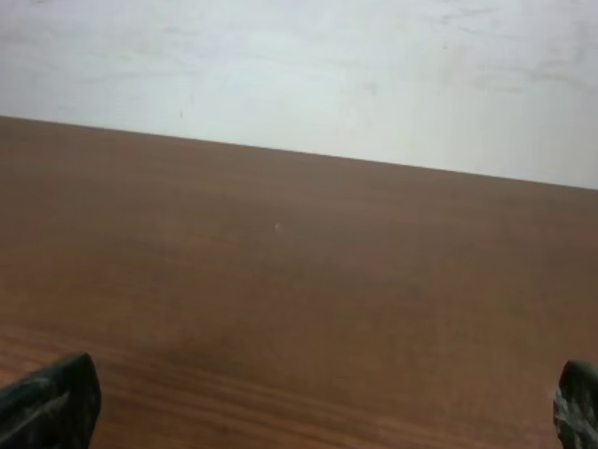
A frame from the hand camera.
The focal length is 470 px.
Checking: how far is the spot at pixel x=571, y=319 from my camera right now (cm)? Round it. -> 36 cm
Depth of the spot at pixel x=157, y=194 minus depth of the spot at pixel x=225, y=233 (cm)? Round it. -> 7 cm
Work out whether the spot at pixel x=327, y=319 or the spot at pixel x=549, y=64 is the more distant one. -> the spot at pixel x=549, y=64
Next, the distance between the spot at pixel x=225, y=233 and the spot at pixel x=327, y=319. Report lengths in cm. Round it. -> 15 cm
